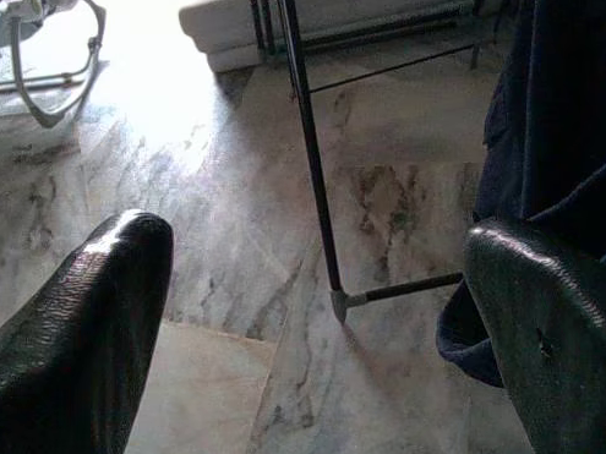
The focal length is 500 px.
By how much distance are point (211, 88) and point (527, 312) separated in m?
1.229

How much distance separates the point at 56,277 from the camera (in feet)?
0.226

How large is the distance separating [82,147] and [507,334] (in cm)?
121.0

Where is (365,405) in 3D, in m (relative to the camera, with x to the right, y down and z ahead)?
(0.089, 0.255, 0.717)

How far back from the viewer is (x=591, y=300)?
67 millimetres

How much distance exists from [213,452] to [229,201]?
46.4 centimetres

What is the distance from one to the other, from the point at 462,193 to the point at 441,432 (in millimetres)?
433

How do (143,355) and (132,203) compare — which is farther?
(132,203)

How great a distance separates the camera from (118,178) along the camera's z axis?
106.2 centimetres

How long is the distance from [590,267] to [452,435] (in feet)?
2.257

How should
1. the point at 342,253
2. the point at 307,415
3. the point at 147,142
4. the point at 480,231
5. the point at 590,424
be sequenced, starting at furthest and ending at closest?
the point at 147,142
the point at 342,253
the point at 307,415
the point at 480,231
the point at 590,424

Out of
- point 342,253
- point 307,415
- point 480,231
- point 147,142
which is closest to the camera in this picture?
point 480,231

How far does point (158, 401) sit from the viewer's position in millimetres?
749

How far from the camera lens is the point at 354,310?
809 millimetres

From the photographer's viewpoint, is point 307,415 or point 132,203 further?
point 132,203

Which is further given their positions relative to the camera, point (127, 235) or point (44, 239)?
point (44, 239)

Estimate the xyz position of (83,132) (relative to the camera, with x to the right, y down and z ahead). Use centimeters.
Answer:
(-53.0, -22.8, 117.5)

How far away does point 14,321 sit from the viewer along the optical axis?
62 millimetres

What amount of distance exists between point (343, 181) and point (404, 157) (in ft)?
0.452

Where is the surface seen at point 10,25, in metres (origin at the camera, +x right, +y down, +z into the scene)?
(-0.656, -0.453, 1.071)

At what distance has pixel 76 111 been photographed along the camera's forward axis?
123.2 centimetres

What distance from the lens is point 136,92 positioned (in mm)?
1254

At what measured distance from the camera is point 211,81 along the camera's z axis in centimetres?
124.7
